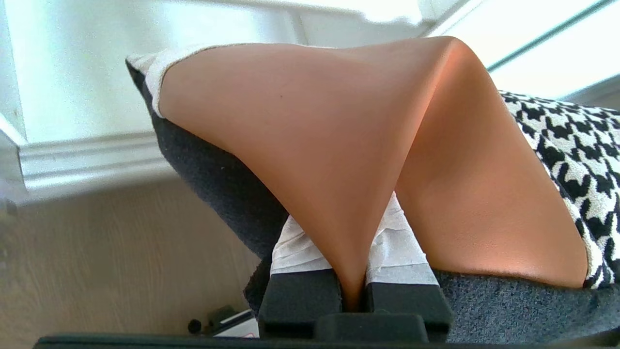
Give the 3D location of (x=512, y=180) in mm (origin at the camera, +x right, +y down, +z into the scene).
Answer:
(81, 1, 126)

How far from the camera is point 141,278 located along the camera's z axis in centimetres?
71.3

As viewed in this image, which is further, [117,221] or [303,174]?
[117,221]

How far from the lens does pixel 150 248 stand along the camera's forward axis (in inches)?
29.12

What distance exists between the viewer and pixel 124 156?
716 millimetres

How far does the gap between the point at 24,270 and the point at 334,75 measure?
805 millimetres

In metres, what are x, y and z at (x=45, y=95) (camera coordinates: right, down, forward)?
(-0.568, -0.175, 0.664)

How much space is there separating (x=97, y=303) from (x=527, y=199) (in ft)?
2.642

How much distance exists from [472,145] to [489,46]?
2.264 feet

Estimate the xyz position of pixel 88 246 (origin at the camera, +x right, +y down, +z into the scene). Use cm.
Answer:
(-49.2, 15.3, 68.7)

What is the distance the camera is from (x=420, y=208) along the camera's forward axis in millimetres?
123

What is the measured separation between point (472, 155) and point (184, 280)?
769 millimetres

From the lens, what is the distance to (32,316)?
0.610 meters

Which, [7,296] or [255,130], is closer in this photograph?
[255,130]

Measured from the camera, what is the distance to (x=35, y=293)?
2.043 feet

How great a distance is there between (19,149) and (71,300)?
0.320 meters

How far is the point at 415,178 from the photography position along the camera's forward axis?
12.6cm

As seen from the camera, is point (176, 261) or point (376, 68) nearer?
point (376, 68)

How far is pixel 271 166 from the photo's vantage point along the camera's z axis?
0.109m

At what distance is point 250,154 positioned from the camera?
115 mm

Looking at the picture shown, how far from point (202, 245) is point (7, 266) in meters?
0.372
